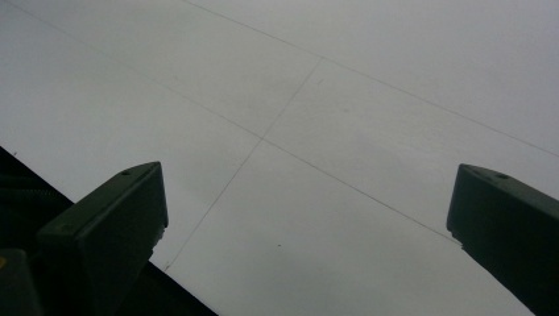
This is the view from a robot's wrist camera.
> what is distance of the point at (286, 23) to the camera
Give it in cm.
26.6 cm
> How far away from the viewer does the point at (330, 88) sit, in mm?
232 mm
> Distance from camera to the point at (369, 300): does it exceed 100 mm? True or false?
True
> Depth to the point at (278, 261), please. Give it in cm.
17.8 cm
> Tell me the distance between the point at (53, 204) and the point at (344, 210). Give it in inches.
8.0 in
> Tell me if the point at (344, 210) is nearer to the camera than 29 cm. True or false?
True
